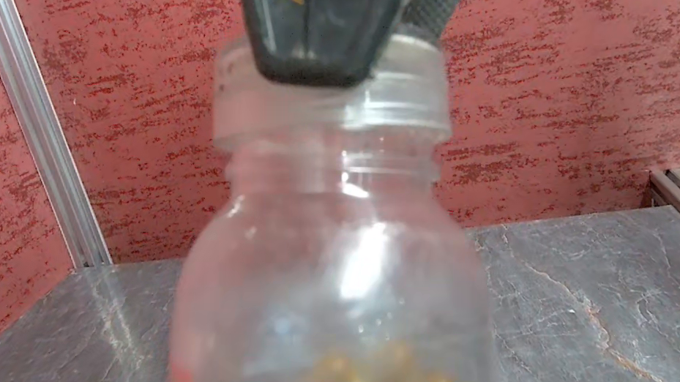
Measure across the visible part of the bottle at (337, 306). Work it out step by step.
True span ≈ 4.6 cm
Endpoints: (173, 306), (490, 306)
Span in pixels = 490 - 173 = 317 px
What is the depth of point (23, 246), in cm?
62.4
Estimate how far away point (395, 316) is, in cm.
6.2
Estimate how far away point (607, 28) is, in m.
0.508
